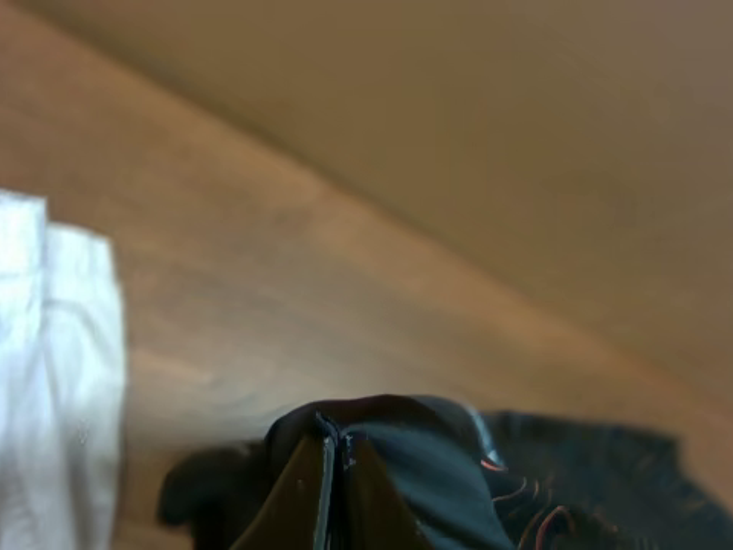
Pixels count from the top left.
**Question:** What's nearer the camera in this picture, the spot at pixel x=196, y=220 or the spot at pixel x=46, y=254?
(A) the spot at pixel x=46, y=254 (B) the spot at pixel x=196, y=220
**Answer:** A

**Question:** Which sits closer to the camera, the spot at pixel x=284, y=194 or the spot at pixel x=376, y=66, in this frame?
(A) the spot at pixel x=376, y=66 (B) the spot at pixel x=284, y=194
**Answer:** A

**Question:** please estimate depth for the spot at pixel x=501, y=100
(A) 0.291 meters (B) 0.434 meters (C) 0.647 meters (D) 0.195 meters
**Answer:** B

**Question:** Are the camera and the spot at pixel x=691, y=485 separated by more than 0.3 meters?
(A) No (B) Yes
**Answer:** B

**Question:** Camera-to-spot at pixel x=92, y=359 range?
(A) 0.682 meters (B) 1.366 meters (C) 0.170 meters (D) 0.340 meters
**Answer:** D

